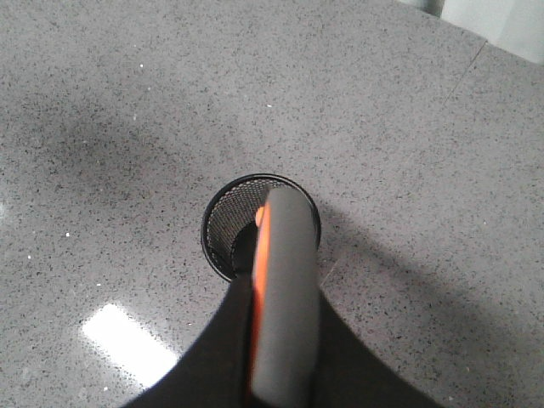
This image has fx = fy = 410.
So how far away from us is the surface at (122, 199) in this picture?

430 mm.

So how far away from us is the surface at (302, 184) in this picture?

417 mm.

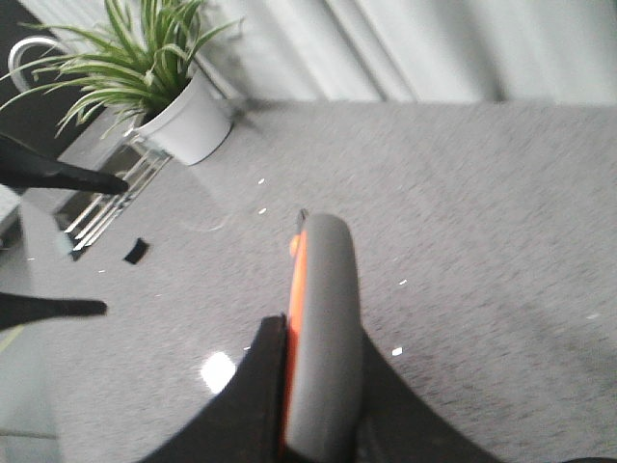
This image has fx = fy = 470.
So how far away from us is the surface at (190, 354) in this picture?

578 mm.

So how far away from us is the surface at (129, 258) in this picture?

848 mm.

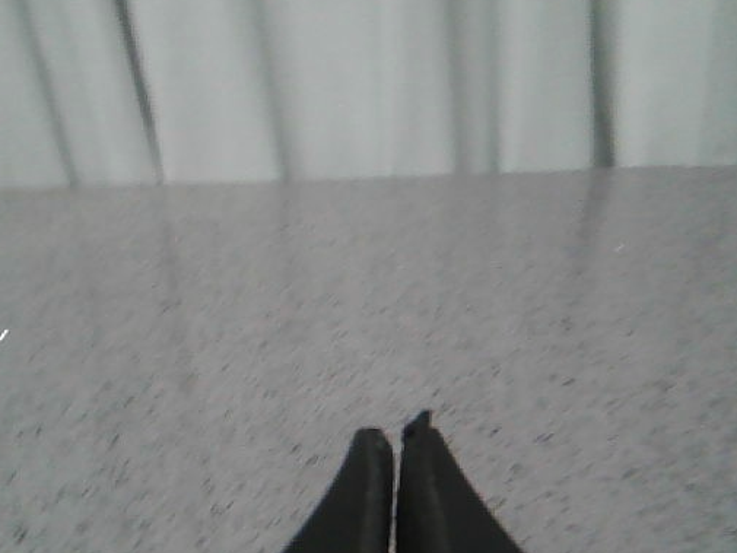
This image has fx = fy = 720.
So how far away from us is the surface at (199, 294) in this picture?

437 mm.

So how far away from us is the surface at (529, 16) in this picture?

609 mm.

